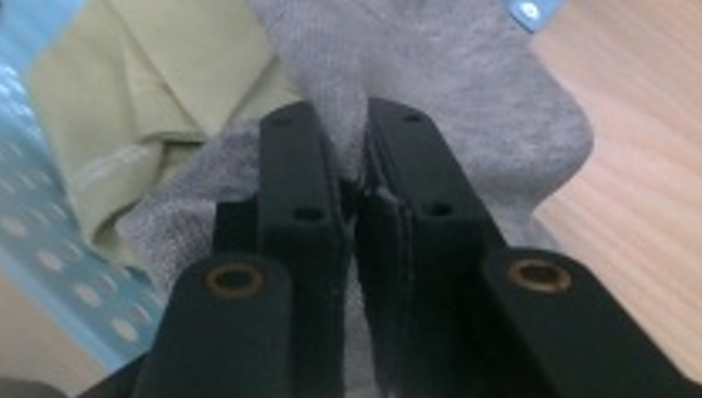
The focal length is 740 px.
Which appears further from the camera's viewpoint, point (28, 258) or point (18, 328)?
point (18, 328)

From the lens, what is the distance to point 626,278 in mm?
295

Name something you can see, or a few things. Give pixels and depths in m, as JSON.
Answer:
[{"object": "beige sock", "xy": [153, 52], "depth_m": 0.261}]

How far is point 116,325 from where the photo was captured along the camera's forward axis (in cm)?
21.2

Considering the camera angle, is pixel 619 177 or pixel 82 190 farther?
pixel 619 177

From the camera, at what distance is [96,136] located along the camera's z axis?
9.99 inches

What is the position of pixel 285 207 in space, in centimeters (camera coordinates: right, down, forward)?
(-0.8, 0.1, 8.2)

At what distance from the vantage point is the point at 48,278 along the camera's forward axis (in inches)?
8.09

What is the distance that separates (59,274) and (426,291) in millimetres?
160

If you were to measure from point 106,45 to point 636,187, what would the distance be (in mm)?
209

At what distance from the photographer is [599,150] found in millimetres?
289

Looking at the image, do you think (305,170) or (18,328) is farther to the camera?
(18,328)

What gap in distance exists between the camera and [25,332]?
288mm

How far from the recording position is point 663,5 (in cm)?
28.4

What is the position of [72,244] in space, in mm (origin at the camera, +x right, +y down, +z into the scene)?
(-90, 15, 232)

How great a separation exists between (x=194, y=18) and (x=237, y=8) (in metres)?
0.017

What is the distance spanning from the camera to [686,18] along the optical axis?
28.5cm

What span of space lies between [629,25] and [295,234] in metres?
0.244
